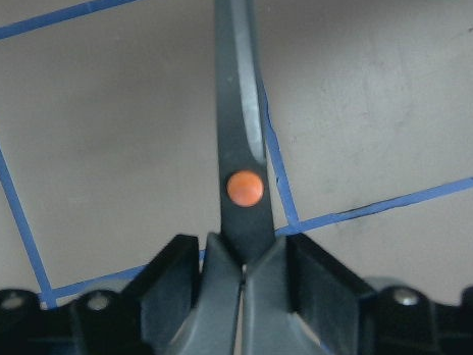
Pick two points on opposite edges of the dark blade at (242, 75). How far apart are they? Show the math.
Real size: about 1.2 cm
Edges: (216, 77), (259, 74)
Size in the image = sqrt((259 - 216)^2 + (77 - 74)^2) = 43 px
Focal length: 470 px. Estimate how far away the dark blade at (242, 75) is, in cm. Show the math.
Distance from the camera = focal length * real size / size in the image = 470 * 1.2 / 43 = 13.1 cm
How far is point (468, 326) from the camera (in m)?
0.097
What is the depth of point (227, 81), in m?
0.129
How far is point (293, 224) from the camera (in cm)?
42.9
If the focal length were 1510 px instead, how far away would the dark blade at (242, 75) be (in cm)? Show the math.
Distance from the camera = focal length * real size / size in the image = 1510 * 1.2 / 43 = 42.1 cm
